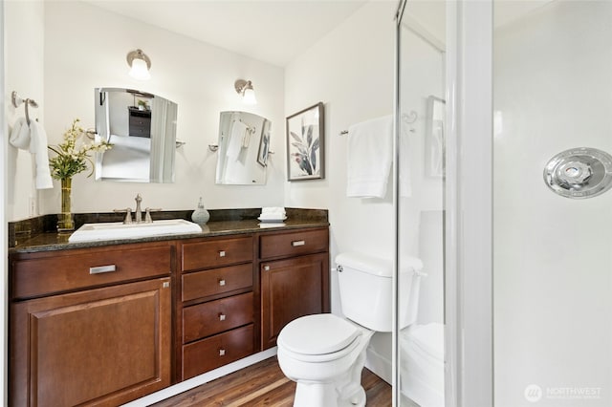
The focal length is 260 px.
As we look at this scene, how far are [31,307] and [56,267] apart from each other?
0.17m

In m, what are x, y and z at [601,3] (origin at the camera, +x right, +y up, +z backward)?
(0.98, 0.66, -0.85)

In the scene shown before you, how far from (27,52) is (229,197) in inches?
52.7

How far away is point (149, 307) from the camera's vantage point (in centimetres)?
129

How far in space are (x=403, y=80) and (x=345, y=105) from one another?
2.60ft

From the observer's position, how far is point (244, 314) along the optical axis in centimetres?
157

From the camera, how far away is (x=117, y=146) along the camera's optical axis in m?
1.69

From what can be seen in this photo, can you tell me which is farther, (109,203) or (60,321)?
(109,203)

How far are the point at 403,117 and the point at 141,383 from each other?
1746 millimetres

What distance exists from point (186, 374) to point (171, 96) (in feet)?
5.97

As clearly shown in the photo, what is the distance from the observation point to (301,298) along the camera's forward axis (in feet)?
5.83

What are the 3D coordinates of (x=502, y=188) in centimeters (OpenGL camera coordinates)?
(58, 4, -76)

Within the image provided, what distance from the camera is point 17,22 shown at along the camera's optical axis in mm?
1100

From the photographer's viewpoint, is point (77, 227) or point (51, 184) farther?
point (77, 227)

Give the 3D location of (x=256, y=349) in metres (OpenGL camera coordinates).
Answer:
(-0.31, -0.91, -1.61)

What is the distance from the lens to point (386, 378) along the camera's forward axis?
5.08 ft

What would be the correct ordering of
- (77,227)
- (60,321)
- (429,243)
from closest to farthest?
(429,243) → (60,321) → (77,227)

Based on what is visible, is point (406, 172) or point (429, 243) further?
point (406, 172)

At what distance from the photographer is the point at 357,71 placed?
5.65 feet

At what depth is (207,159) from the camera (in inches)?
81.4

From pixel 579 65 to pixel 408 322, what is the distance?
1064 mm

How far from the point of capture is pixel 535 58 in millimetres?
893

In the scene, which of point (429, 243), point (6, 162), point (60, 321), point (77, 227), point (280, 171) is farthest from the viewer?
point (280, 171)
